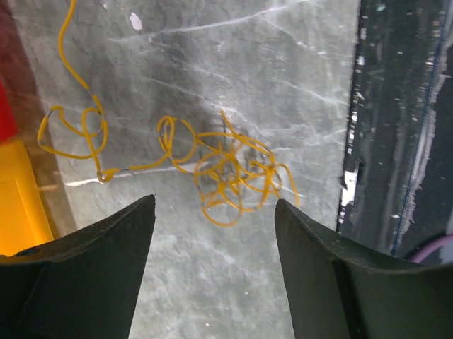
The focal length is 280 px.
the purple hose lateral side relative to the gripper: right
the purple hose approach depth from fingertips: 4.0 cm
